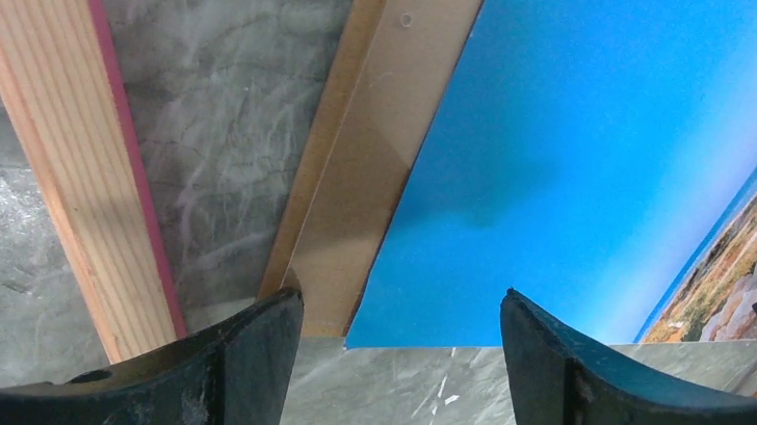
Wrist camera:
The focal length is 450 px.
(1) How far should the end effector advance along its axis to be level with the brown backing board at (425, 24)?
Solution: ~4.1 centimetres
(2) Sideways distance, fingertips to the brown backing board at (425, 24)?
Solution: Right 0.8 centimetres
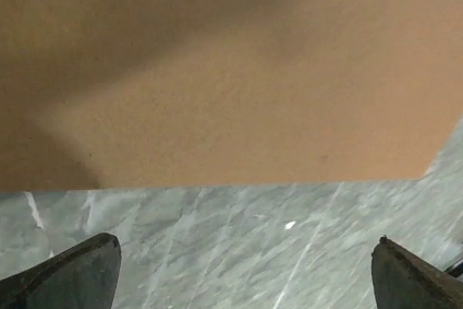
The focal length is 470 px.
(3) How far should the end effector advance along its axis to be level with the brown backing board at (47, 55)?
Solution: ~2.4 centimetres
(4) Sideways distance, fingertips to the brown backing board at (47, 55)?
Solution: Left 5.1 centimetres
